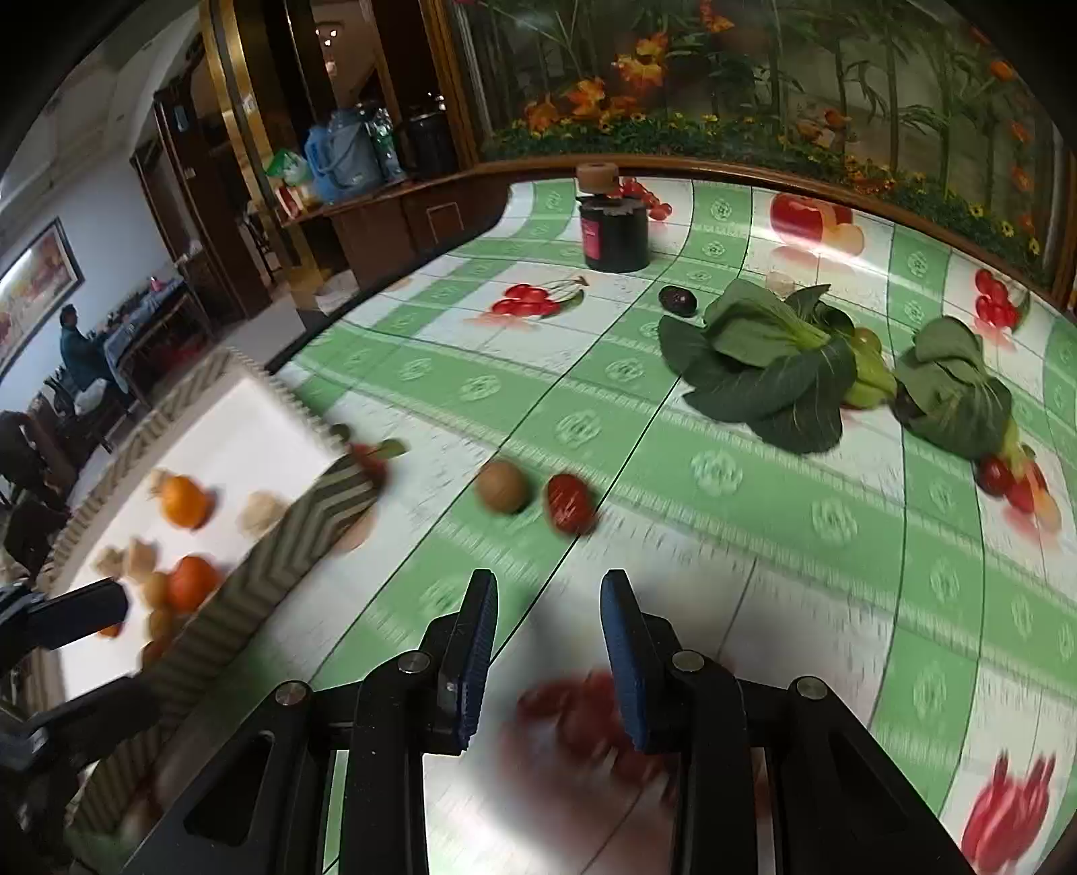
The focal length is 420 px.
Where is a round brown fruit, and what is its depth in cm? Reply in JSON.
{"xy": [503, 487], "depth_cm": 16.5}
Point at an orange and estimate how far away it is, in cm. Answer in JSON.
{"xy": [192, 578], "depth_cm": 14.5}
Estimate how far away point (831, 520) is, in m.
0.146
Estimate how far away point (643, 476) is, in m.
0.177
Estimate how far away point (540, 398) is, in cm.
22.0
